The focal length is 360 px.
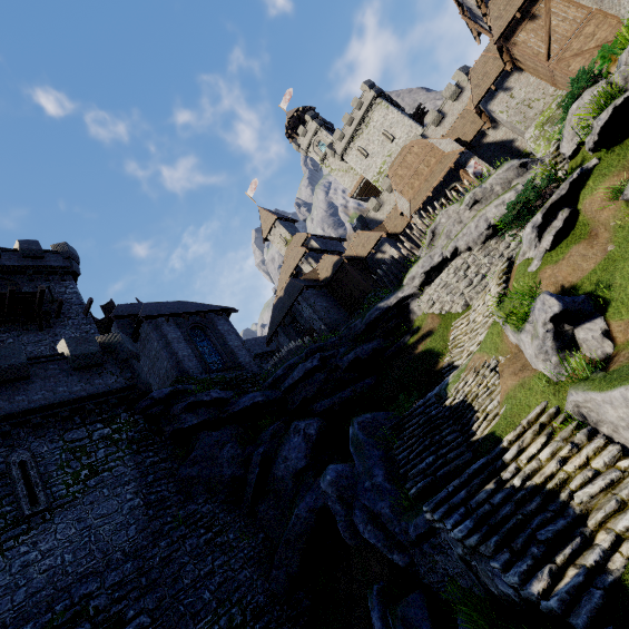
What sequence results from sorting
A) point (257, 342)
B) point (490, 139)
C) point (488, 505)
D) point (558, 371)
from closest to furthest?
point (488, 505), point (558, 371), point (490, 139), point (257, 342)

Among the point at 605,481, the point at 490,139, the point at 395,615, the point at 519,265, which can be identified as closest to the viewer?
the point at 605,481

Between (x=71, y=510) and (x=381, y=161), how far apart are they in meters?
52.6

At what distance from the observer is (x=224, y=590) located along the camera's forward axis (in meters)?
13.9

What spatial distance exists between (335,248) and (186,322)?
23.0 meters

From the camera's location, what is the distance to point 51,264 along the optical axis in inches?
1137

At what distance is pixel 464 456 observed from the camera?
10080 millimetres

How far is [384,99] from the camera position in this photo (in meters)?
51.7

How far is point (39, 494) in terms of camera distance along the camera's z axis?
13.7 meters

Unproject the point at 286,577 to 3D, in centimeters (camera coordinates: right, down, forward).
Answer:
(-112, 1079, 1478)

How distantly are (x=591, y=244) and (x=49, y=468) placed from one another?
2092 cm

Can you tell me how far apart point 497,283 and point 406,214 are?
57.3ft

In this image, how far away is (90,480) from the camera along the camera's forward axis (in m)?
15.0

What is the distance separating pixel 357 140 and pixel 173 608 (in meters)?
57.3

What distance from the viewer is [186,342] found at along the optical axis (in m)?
23.1

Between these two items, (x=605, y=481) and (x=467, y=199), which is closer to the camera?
(x=605, y=481)

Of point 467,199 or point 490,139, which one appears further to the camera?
point 490,139

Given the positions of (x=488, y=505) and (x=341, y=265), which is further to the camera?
(x=341, y=265)

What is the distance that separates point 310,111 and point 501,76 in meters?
44.7

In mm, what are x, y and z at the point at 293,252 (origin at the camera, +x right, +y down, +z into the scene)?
(-2304, -7004, 39823)

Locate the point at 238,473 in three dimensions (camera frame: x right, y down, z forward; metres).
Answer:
(-3.57, 7.55, 17.10)

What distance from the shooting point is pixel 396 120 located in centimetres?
5042

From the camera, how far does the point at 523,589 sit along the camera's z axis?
5888 mm
